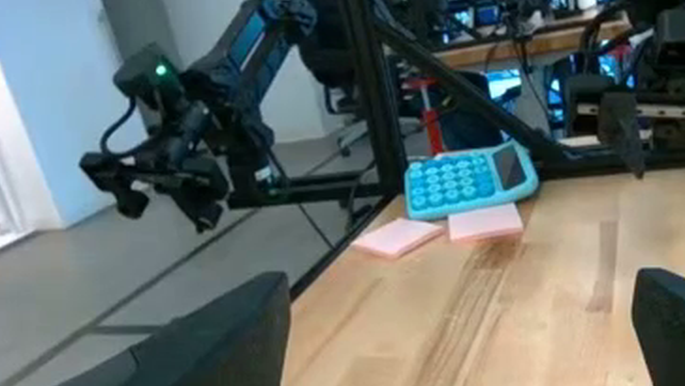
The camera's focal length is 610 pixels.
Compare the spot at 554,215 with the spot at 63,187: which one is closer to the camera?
the spot at 554,215
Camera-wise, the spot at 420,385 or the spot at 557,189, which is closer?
the spot at 420,385
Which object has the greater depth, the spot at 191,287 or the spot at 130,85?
the spot at 191,287
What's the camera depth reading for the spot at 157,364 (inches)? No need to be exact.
3 in
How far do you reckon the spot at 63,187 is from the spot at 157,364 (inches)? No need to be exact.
203 in
